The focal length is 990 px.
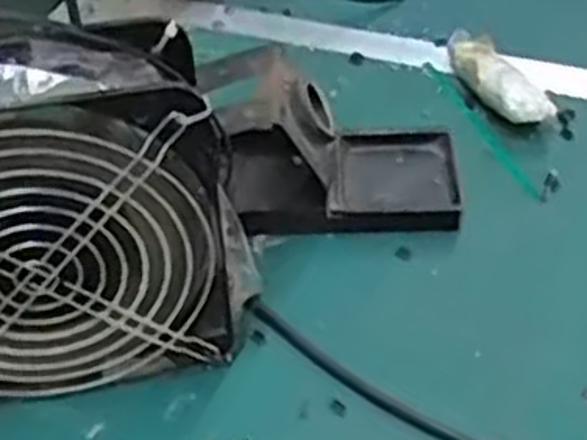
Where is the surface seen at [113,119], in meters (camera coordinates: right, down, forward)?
(-0.065, -0.036, 0.360)

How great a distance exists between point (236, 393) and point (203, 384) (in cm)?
1.5

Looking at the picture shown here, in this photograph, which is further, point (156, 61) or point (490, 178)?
point (490, 178)

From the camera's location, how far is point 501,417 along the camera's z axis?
42.3 centimetres

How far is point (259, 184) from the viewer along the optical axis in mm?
540

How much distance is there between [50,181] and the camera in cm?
36.8

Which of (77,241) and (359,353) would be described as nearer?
(77,241)

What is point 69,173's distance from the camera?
1.202 ft

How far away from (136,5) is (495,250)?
1.059ft

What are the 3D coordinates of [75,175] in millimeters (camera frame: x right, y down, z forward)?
(-80, -16, 367)

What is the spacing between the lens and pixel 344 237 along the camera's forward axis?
50.6cm

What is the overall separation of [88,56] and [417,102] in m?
0.269

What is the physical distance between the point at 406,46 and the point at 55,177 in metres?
0.339

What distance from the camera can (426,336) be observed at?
45.3 cm

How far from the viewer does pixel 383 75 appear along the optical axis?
62.8cm

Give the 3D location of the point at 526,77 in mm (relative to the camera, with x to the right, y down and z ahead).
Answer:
(139, -85, 592)

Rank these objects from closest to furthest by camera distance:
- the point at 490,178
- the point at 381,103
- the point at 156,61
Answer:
1. the point at 156,61
2. the point at 490,178
3. the point at 381,103

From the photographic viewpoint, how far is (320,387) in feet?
1.417

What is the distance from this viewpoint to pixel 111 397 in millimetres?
437

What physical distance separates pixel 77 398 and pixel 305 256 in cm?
13.3

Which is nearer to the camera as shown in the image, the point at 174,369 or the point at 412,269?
the point at 174,369

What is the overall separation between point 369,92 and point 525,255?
0.549 feet

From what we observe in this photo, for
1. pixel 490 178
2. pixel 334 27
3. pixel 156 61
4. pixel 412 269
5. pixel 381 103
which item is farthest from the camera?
pixel 334 27
